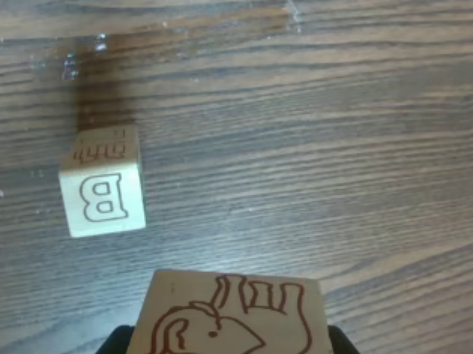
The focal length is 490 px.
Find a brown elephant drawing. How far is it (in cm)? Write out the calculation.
Pixel: (245, 326)
Edges: (156, 323), (305, 318)
Span in the image = √((305 − 156)² + (323 − 318)²) = 149 px
Actual span ≈ 2.5 cm
Depth = focal length × actual span / span in the image = 490 × 2.5 / 149 = 8.2 cm
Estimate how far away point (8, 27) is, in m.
0.22
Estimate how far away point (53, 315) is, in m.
0.27
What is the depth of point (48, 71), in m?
0.23
